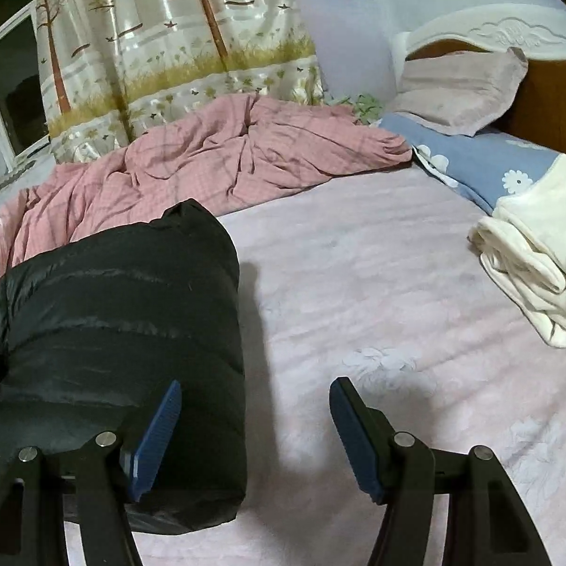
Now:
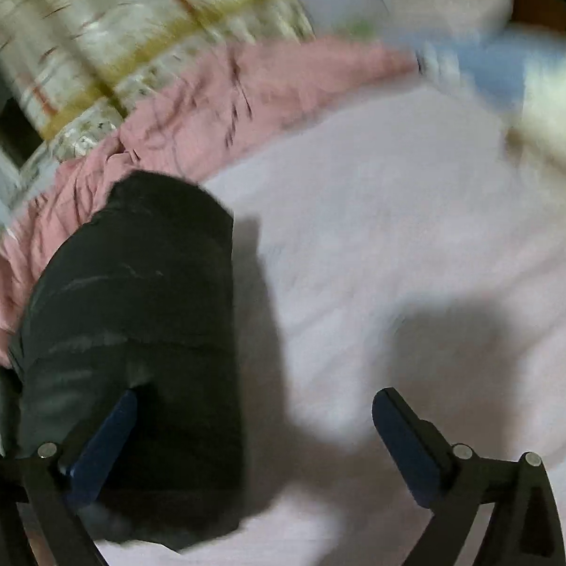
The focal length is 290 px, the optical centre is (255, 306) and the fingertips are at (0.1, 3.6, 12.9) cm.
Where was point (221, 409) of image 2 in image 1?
[236, 410]
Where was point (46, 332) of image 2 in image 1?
[61, 319]
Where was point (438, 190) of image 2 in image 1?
[411, 267]
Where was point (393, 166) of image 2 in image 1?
[376, 243]
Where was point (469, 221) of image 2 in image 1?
[433, 294]
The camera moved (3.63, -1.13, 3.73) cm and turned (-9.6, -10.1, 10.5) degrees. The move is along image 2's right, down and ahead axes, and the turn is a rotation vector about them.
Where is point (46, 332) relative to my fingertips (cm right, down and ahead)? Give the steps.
In image 1: (61, 319)
Lens distortion: too large to triangulate
Estimated depth ~ 13.2 cm
Right of the camera ~ -11.8 cm
Down from the camera ~ 1.4 cm
Offset = (right, down, depth) - fingertips = (-11.8, 1.4, 13.2) - (0.1, 3.6, 12.9) = (-11.9, -2.2, 0.3) cm
Would the fingertips close on that exact spot? no
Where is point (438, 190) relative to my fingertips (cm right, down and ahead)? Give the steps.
In image 1: (411, 267)
Lens distortion: too large to triangulate
Estimated depth ~ 20.4 cm
Right of the camera ~ 16.3 cm
Down from the camera ~ -10.3 cm
Offset = (right, down, depth) - fingertips = (16.3, -10.3, 20.4) - (0.1, 3.6, 12.9) = (16.2, -13.9, 7.5) cm
Would the fingertips close on that exact spot? no
